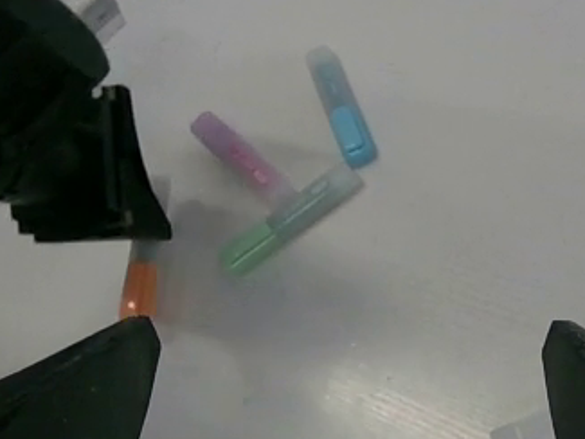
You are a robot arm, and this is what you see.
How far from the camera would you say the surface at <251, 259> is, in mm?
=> 523 mm.
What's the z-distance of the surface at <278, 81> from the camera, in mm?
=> 596 mm.
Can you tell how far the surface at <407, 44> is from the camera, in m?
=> 0.562 m.
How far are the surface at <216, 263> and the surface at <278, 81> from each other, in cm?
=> 16.4 cm.
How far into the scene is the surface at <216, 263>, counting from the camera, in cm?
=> 53.9 cm.
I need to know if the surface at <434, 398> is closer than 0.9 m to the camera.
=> Yes.
